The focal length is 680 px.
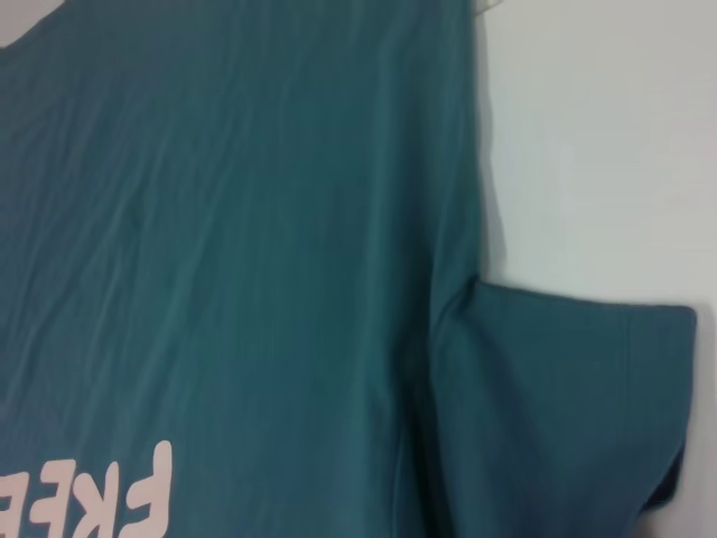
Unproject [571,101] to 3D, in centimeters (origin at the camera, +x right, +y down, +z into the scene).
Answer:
(8.4, -7.0, 27.9)

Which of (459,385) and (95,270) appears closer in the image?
(459,385)

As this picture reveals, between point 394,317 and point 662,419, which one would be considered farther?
point 394,317

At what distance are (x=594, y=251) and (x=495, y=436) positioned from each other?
75 millimetres

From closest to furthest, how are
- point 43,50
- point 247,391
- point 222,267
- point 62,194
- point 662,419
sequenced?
1. point 662,419
2. point 247,391
3. point 222,267
4. point 62,194
5. point 43,50

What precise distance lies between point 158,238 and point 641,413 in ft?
0.960

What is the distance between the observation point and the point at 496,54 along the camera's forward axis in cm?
31.4

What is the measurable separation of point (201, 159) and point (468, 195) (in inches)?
7.85

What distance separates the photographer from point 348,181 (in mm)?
334

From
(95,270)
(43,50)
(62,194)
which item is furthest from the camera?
(43,50)

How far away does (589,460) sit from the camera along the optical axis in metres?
0.217

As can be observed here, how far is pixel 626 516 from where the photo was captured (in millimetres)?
207

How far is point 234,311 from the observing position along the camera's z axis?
1.122ft

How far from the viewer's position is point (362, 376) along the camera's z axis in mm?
277

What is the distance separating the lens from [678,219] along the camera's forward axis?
0.234 metres

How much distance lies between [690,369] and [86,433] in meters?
0.302

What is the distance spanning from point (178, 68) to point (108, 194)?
0.101 metres

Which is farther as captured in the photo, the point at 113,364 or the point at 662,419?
the point at 113,364

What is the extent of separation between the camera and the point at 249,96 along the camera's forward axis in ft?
1.362

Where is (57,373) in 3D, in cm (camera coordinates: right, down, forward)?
(-18.3, 6.1, 40.8)

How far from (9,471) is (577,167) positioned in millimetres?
353

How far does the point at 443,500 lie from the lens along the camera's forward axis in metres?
0.236

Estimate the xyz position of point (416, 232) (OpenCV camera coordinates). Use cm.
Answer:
(2.2, -1.7, 29.1)
